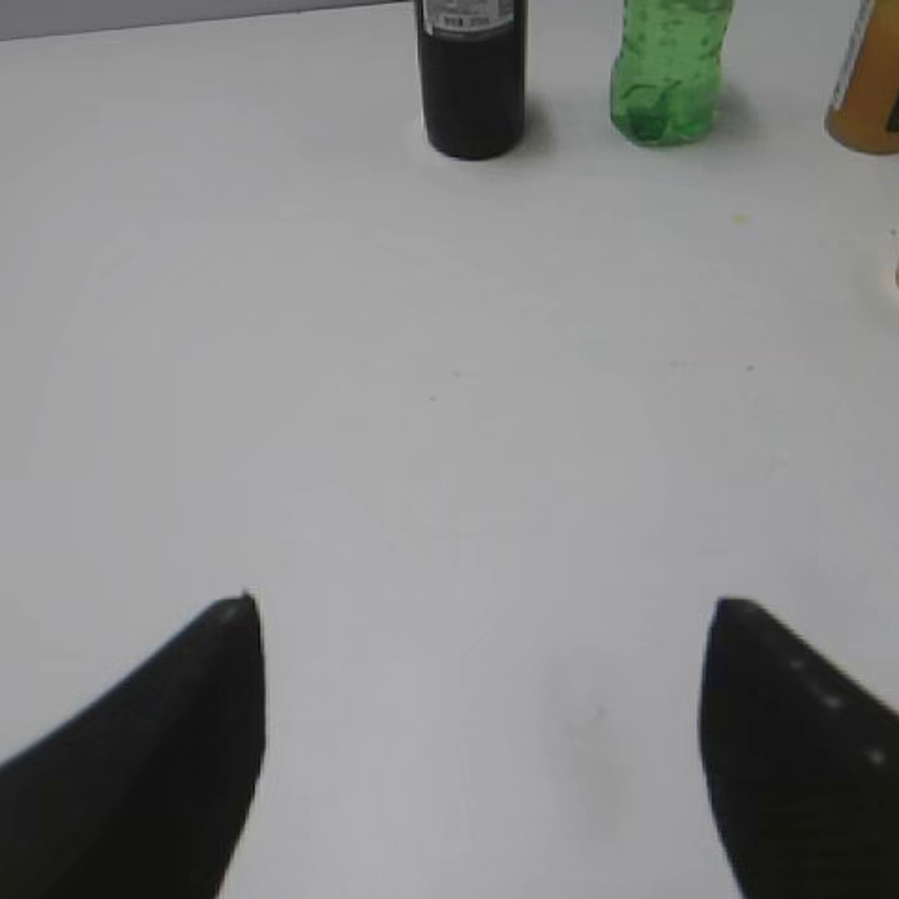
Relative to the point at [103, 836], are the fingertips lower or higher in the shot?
higher
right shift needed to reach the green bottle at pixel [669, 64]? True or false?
true
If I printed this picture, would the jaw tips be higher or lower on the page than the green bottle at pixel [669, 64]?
lower
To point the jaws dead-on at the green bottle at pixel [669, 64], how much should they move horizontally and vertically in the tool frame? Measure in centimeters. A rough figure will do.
right 11 centimeters, up 7 centimeters
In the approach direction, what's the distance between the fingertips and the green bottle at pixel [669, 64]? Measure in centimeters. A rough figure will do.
43 centimeters
